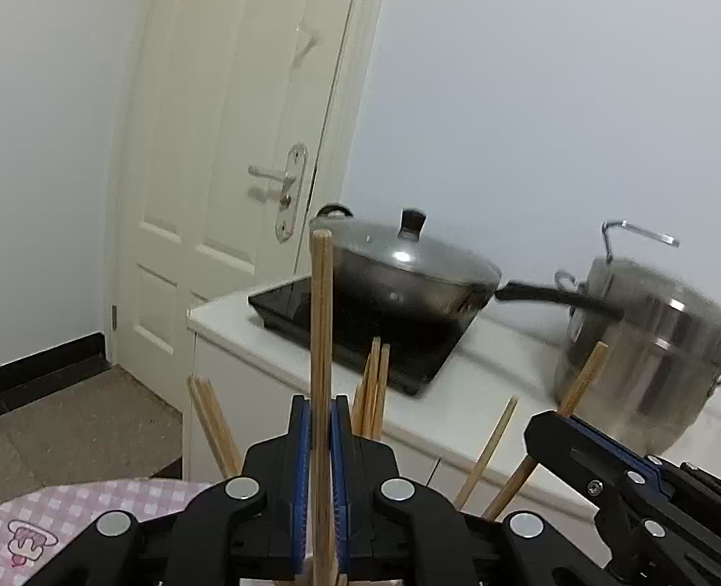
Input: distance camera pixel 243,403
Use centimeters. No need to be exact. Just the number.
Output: 54
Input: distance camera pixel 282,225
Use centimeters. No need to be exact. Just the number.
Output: 104
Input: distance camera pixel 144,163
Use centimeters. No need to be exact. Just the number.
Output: 124
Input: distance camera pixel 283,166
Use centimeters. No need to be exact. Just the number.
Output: 100
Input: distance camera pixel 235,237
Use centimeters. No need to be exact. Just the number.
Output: 112
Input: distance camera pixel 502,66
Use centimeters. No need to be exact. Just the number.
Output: 74
